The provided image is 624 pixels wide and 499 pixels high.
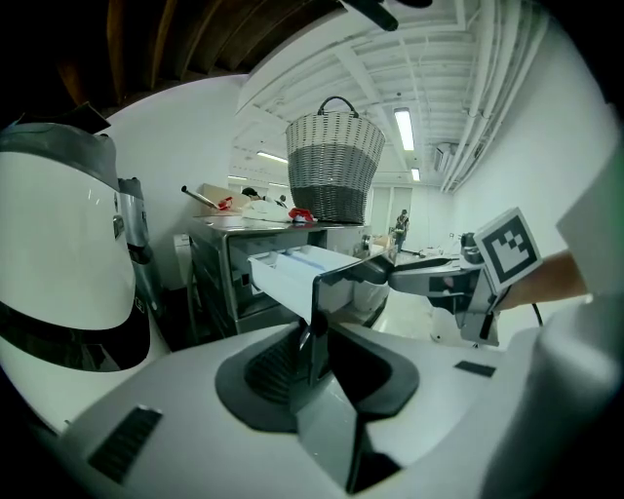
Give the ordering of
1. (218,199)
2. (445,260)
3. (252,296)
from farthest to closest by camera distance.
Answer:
(218,199) → (252,296) → (445,260)

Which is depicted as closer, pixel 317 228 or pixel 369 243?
pixel 317 228

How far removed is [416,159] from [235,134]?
429.7 centimetres

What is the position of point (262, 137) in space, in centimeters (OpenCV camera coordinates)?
(-116.7, -265.8, 286.6)

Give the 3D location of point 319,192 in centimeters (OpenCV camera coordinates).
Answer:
(2.6, -21.6, 52.4)

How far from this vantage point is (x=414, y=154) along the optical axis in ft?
8.49

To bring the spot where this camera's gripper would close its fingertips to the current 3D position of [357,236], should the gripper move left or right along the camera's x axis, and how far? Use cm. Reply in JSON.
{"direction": "right", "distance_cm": 13.6}

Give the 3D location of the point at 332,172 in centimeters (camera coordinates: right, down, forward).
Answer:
(7.5, -28.4, 49.2)

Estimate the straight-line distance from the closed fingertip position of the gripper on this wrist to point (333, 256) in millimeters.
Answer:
155

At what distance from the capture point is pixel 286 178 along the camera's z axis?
5803 mm

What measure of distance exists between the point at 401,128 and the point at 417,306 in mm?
2592

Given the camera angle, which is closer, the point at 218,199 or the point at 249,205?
the point at 249,205

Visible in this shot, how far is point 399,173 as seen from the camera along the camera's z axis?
371.8 cm

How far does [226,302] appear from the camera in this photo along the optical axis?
20.9cm

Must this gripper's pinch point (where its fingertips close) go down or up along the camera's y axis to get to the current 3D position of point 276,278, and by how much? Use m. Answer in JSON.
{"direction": "up", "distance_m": 0.022}

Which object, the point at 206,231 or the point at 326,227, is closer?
the point at 206,231

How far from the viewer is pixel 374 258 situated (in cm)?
15.3

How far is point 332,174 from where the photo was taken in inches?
19.50

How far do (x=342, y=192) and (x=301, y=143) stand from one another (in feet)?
0.81

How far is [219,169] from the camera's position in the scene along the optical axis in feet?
4.24

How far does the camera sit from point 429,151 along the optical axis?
2.30 m

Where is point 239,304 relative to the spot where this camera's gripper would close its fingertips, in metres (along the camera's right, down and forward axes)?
(-0.122, 0.031, 0.097)

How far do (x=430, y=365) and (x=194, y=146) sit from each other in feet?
5.94

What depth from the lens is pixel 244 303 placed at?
8.56 inches

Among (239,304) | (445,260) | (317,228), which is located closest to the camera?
(445,260)

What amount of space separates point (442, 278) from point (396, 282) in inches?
2.45

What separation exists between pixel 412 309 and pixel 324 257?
2.24 metres
